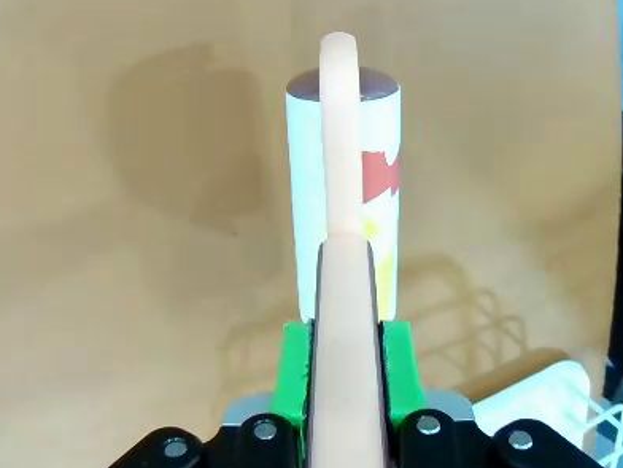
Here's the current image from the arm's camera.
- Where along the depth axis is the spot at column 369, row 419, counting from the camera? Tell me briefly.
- The camera is separated from the spot at column 369, row 419 by 10.9 cm.
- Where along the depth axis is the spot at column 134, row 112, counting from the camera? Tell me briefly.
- The camera is separated from the spot at column 134, row 112 by 24.4 cm.
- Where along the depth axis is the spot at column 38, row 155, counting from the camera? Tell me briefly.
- The camera is separated from the spot at column 38, row 155 by 23.7 cm.
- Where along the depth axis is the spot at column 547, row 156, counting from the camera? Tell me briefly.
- The camera is separated from the spot at column 547, row 156 by 32.1 cm.
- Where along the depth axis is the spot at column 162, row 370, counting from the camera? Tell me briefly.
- The camera is separated from the spot at column 162, row 370 by 29.8 cm.
